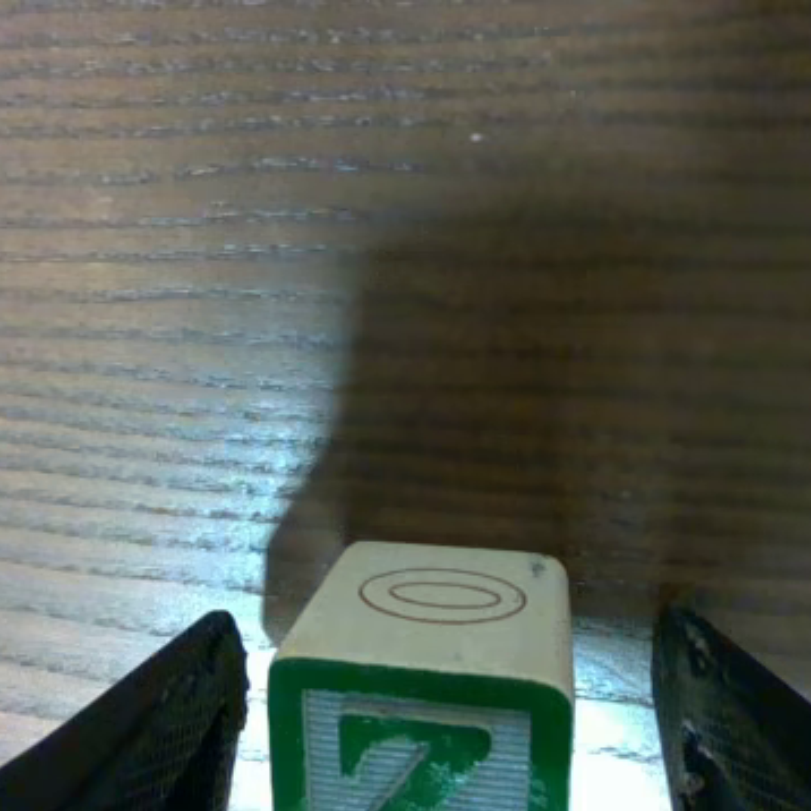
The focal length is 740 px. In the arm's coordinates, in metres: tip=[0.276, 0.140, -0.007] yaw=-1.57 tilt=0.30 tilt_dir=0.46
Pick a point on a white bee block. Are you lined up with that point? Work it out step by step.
White bee block: pixel (424, 660)
Spot straight below the gripper: (433, 674)
Error right in the image ≈ 0.003 m
Error up in the image ≈ 0.014 m
Image right, in the arm's axes = (cos(yaw), sin(yaw)) = (cos(-1.57), sin(-1.57)) = (0.001, -1.000)
Image up, in the arm's axes = (-sin(yaw), cos(yaw)) = (1.000, 0.001)
Move = error right × image right + error up × image up = 0.003 × (0.001, -1.000) + 0.014 × (1.000, 0.001) = (0.014, -0.003) m
Target = tip + move = (0.276, 0.140) + (0.014, -0.003) = (0.290, 0.137) m
Distance to move = √(0.014² + (-0.003)²) = 0.014 m
Lined up (within 0.02 m)? 0.014 < 0.02, so yes
